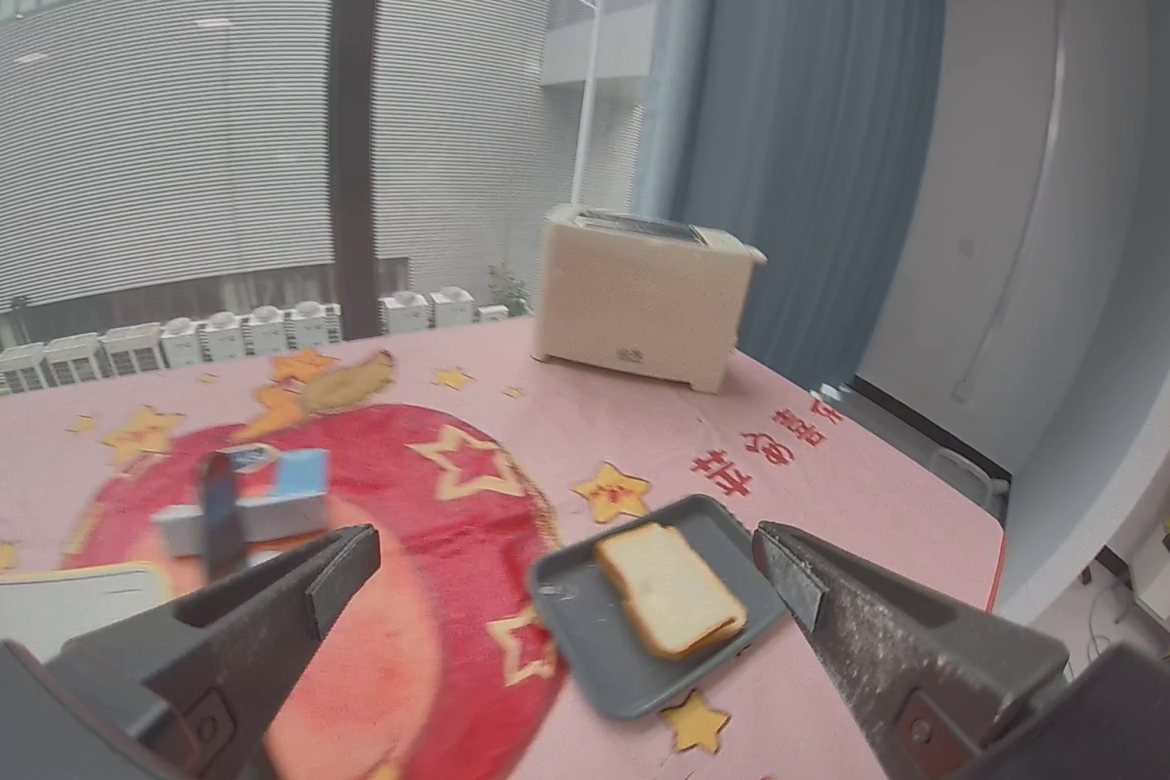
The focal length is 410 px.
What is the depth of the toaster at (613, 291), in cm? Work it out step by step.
True size: about 21.8 cm
Endpoints: (540, 276), (741, 317)
Apparent size = sqrt((741 - 540)^2 + (317 - 276)^2) = 205 px
Distance from the camera = focal length * true size / apparent size = 410 * 21.8 / 205 = 43.6 cm
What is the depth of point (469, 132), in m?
0.728
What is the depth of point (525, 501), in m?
0.290
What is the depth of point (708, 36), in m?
0.629
